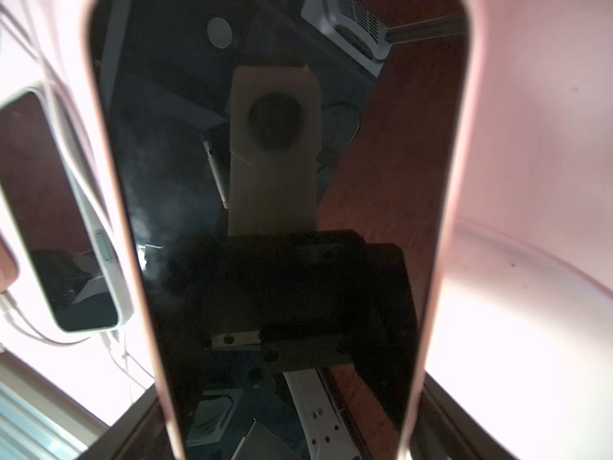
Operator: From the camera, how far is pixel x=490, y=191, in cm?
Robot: 12.1
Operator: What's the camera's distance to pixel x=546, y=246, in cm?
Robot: 12.3
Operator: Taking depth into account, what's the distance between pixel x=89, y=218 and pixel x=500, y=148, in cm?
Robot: 22.6
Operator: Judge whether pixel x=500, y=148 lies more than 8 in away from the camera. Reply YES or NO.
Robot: NO
